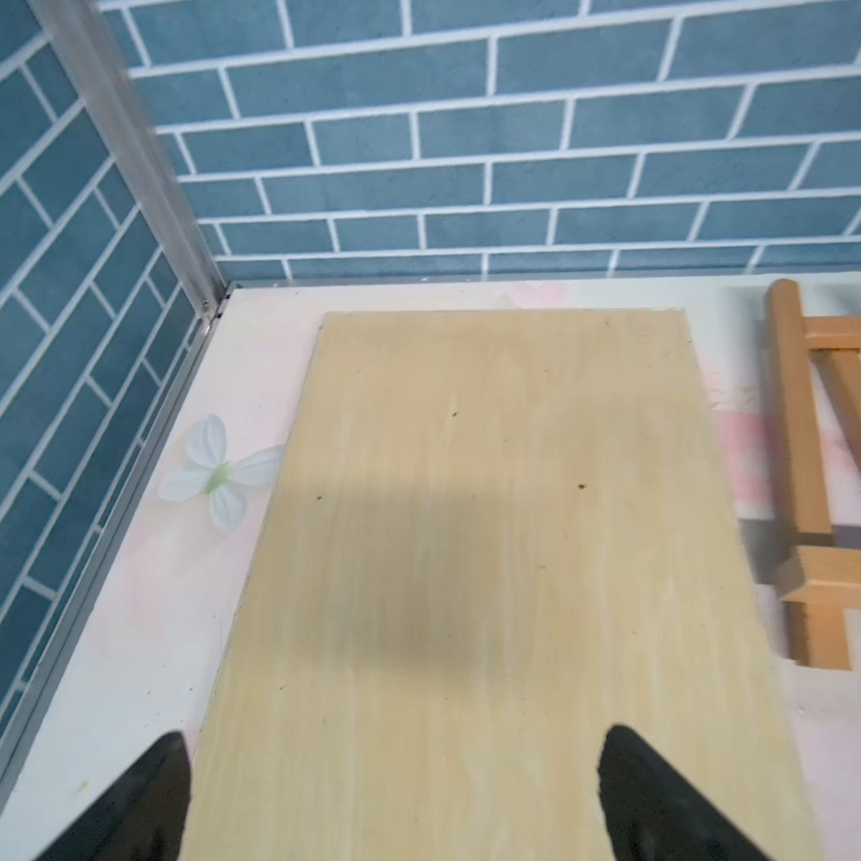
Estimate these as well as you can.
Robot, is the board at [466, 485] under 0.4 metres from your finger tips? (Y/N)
Y
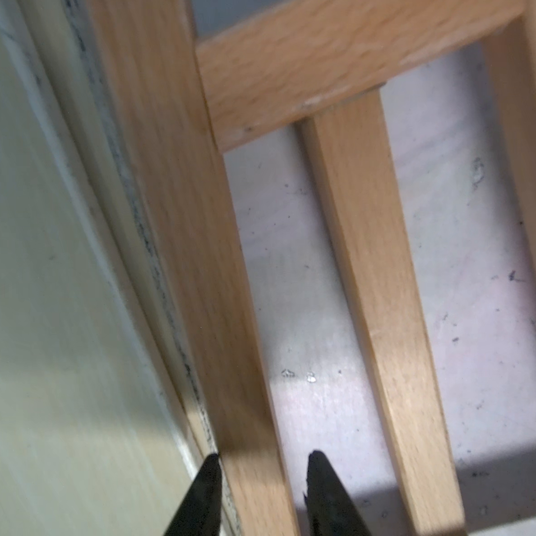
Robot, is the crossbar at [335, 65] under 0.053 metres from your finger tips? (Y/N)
N
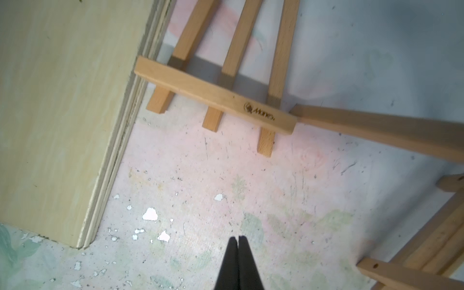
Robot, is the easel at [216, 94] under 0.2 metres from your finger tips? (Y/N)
Y
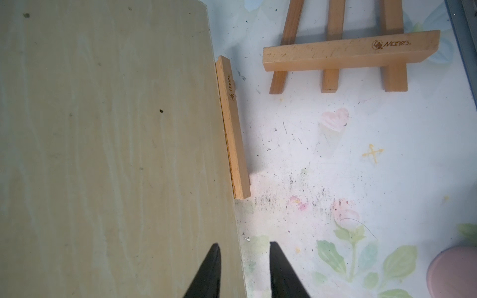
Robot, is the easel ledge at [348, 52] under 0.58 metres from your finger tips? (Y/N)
Y
